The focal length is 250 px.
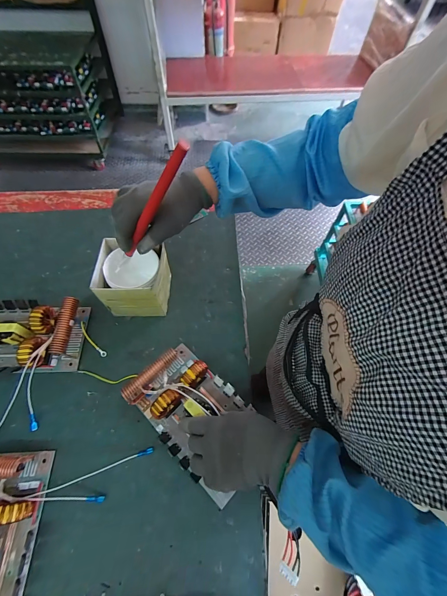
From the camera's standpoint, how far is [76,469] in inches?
15.30

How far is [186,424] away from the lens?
1.192ft

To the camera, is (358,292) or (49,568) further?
(49,568)

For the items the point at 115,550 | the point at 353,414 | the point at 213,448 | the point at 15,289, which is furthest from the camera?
the point at 15,289

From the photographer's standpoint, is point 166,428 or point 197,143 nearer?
point 166,428

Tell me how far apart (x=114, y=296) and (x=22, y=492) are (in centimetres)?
31.4

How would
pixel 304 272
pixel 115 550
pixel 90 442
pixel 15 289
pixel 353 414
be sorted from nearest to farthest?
pixel 353 414
pixel 115 550
pixel 90 442
pixel 15 289
pixel 304 272

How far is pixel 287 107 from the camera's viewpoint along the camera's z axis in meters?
2.336

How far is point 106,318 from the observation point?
507mm

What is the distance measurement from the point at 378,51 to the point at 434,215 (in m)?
2.741

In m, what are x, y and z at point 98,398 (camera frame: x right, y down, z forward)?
(-0.217, 0.174, 0.441)

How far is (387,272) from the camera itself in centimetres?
19.4

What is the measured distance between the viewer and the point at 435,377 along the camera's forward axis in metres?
0.154

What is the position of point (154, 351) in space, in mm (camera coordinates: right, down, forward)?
(-130, 101, 476)

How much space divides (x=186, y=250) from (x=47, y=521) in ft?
1.689

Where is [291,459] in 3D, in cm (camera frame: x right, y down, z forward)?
(7.4, 17.5, 27.6)

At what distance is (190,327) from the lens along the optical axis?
1.650 feet

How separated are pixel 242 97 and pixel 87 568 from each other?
2.347 m

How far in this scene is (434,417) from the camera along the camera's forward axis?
15.4 cm

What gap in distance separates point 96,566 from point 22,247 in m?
0.631

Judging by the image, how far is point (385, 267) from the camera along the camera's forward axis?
0.196 metres

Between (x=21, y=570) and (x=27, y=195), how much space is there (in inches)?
31.22

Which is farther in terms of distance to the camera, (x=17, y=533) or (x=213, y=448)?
(x=17, y=533)
